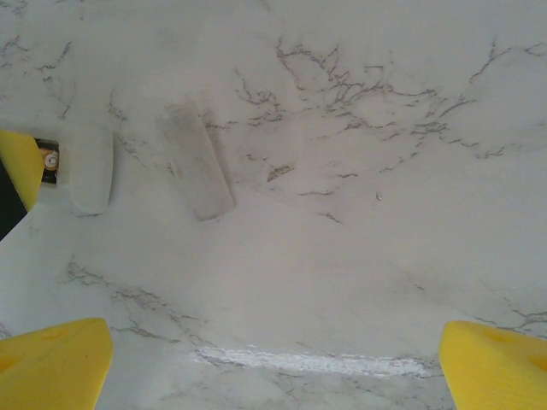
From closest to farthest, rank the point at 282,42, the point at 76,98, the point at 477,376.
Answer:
the point at 477,376, the point at 282,42, the point at 76,98

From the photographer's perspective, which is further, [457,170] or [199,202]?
[199,202]

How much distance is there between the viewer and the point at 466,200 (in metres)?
0.146

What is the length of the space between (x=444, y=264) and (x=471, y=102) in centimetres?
7.2

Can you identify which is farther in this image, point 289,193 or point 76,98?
point 76,98

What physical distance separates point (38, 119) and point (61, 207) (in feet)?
0.203

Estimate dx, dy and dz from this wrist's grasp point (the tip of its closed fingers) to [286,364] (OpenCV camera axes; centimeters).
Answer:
(0.6, 4.6, 8.2)

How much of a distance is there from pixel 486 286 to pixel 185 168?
0.498 ft

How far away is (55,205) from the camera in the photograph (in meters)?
0.189

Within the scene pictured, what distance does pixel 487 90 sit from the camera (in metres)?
0.141

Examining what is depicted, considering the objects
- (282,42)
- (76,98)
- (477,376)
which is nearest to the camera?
(477,376)

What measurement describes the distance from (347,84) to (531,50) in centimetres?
7.4

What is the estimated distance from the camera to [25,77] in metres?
0.206

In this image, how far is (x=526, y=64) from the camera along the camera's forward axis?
137 millimetres

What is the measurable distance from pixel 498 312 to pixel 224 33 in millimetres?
184

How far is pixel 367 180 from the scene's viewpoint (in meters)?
0.157

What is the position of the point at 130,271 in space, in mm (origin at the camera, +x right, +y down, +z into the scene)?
(-84, 37, 196)

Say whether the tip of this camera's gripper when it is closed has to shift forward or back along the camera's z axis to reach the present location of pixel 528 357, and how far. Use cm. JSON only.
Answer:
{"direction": "back", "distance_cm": 2.5}

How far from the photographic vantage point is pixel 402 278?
15.6 cm

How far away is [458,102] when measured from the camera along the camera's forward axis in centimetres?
14.4

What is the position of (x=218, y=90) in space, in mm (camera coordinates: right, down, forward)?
(-28, -61, 173)

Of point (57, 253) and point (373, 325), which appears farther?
point (57, 253)

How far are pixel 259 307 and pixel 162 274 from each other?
59 millimetres

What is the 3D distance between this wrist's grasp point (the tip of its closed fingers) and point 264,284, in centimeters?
8.2

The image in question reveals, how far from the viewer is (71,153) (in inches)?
6.79

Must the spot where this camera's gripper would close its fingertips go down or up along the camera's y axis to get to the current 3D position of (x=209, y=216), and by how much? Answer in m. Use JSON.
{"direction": "up", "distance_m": 0.031}

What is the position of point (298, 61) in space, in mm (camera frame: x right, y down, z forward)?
(12, -70, 161)
